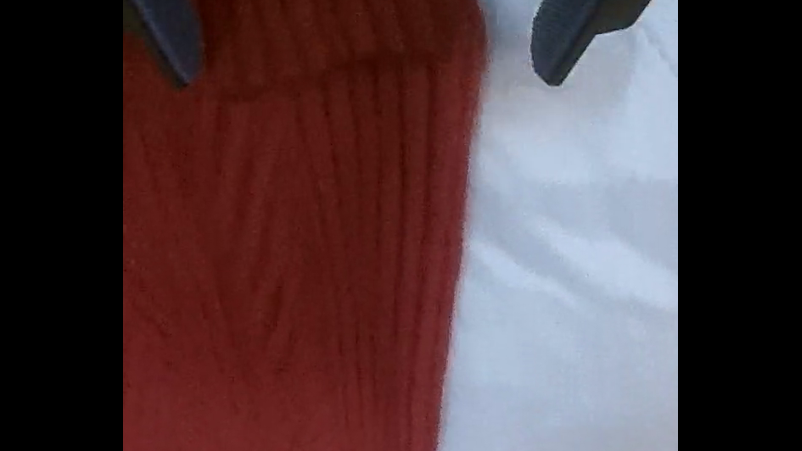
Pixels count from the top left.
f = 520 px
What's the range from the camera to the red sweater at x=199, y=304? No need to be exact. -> 168 millimetres
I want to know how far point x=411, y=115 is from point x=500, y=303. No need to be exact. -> 83 millimetres
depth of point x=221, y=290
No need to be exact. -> 164 millimetres
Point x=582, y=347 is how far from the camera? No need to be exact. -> 193 millimetres
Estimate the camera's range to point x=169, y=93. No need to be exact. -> 124 millimetres
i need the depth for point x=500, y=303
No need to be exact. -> 180 millimetres
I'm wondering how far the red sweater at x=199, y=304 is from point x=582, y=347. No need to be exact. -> 144 millimetres
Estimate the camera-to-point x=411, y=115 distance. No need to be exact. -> 125 millimetres
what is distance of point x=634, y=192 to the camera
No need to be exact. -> 154 millimetres
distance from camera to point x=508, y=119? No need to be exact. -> 141 millimetres
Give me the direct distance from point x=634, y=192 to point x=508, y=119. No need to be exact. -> 49 millimetres
